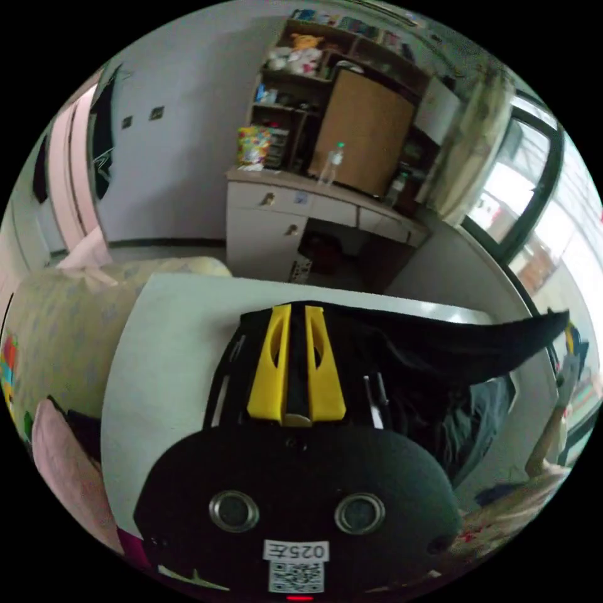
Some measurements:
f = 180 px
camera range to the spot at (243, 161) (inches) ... 29.5
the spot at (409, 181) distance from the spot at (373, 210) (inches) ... 15.6
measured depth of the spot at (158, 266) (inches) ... 22.8
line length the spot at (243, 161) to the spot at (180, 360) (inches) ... 41.9
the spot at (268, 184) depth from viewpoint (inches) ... 27.2
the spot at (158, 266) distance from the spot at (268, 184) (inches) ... 24.0
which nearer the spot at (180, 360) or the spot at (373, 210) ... spot at (180, 360)
